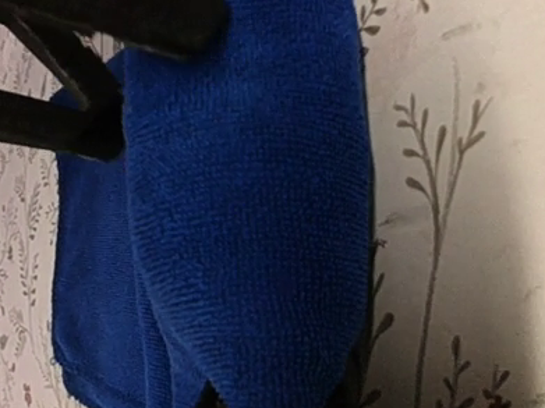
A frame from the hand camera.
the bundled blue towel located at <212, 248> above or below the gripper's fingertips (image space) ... above
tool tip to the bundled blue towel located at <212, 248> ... 4.1 centimetres
